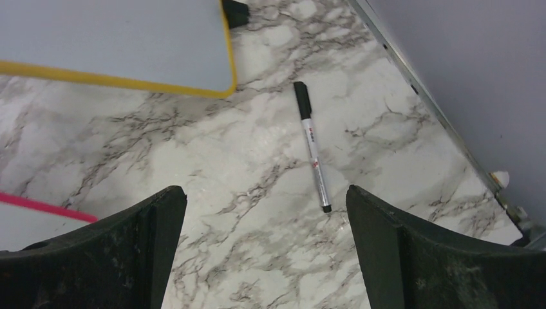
Which side should I shove the yellow board located at (76, 75) from, left or right, so it slides out of the frame across the closer side edge?

right

From which side should air be blown at the yellow board located at (76, 75) to move it away from the photo's middle, left or right?

right

